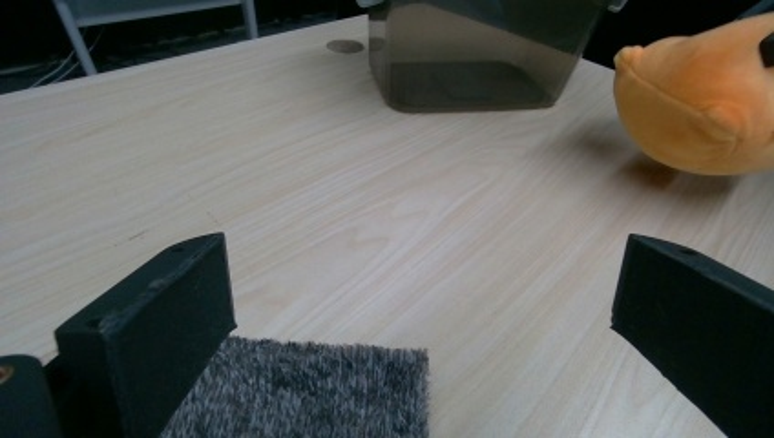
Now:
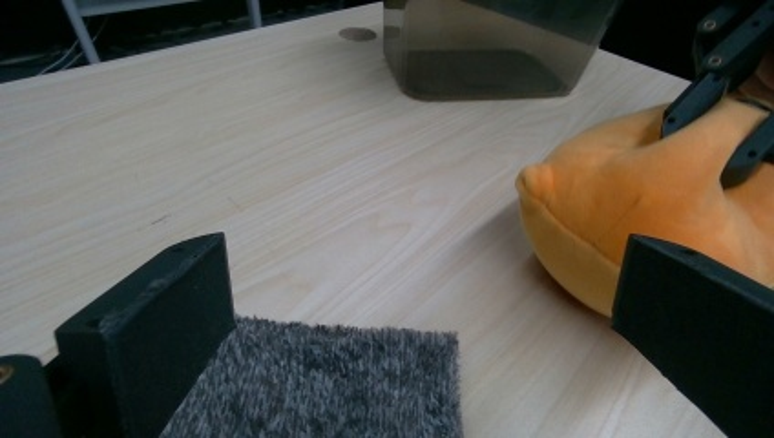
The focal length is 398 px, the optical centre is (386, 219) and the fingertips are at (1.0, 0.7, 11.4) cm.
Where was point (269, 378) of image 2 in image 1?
[236, 397]
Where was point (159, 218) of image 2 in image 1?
[137, 233]
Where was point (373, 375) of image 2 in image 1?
[340, 393]
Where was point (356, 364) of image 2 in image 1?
[325, 382]
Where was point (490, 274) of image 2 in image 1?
[466, 289]
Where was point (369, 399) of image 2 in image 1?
[334, 418]
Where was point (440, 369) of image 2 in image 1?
[409, 387]
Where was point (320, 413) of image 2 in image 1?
[285, 433]
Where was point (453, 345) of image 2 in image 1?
[422, 363]
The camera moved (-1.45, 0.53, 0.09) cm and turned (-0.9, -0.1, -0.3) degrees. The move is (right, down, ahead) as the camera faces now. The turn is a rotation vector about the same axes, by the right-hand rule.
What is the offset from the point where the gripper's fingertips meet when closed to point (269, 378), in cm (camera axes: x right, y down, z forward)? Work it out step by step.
Same point in image 1: (236, 397)
Lens distortion: small
Without the rotation = (236, 397) rotated by (0.9, 0.1, 0.3) degrees = (237, 389)
Shift in x = 237 - 269 = -32 px
Pixels from centre = 237 - 386 = -149 px
Depth = (focal length · move right - pixels from centre · move ahead) / shift = (398 · (-1.45) - (-149) · 0.09) / (-32) = (-577.1 - (-13.41)) / (-32) = -563.69 / (-32) = 17.6 cm
Right of the camera = (x - centre x) · depth / focal length = (269 - 386) · 17.6 / 398 = -5.2 cm
Down from the camera = (y - centre y) · depth / focal length = (378 - 219) · 17.6 / 398 = 7.0 cm
From the fingertips = (right, down, depth) - fingertips = (-5.2, 7.0, 17.6) - (1.0, 0.7, 11.4) = (-6.2, 6.3, 6.2) cm
Is that point where the fingertips would close? no
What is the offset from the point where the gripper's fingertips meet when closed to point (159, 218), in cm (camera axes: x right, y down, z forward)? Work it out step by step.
Same point in image 1: (137, 233)
Lens distortion: small
Without the rotation = (137, 233) rotated by (0.9, 0.1, 0.3) degrees = (138, 225)
Shift in x = 138 - 159 = -21 px
Pixels from centre = 138 - 386 = -248 px
Depth = (focal length · move right - pixels from centre · move ahead) / shift = (398 · (-1.45) - (-248) · 0.09) / (-21) = (-577.1 - (-22.32)) / (-21) = -554.78 / (-21) = 26.4 cm
Right of the camera = (x - centre x) · depth / focal length = (159 - 386) · 26.4 / 398 = -15.1 cm
Down from the camera = (y - centre y) · depth / focal length = (218 - 219) · 26.4 / 398 = -0.1 cm
From the fingertips = (right, down, depth) - fingertips = (-15.1, -0.1, 26.4) - (1.0, 0.7, 11.4) = (-16.1, -0.8, 15.0) cm
Is that point where the fingertips would close? no
